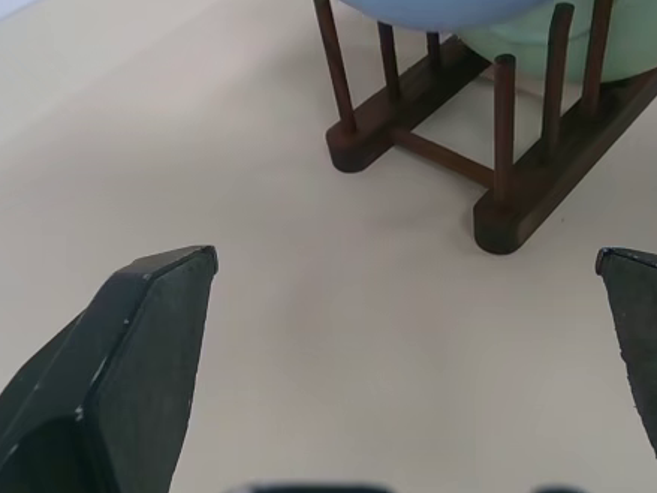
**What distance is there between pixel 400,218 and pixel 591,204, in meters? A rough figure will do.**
0.09

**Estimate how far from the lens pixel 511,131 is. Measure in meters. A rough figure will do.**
0.22

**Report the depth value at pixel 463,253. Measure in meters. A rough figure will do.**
0.25

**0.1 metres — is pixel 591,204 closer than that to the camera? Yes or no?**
no

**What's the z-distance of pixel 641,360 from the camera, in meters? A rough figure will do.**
0.09

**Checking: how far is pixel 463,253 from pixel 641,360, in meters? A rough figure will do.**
0.17

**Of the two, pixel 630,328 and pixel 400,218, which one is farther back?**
pixel 400,218

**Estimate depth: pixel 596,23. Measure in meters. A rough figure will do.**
0.24

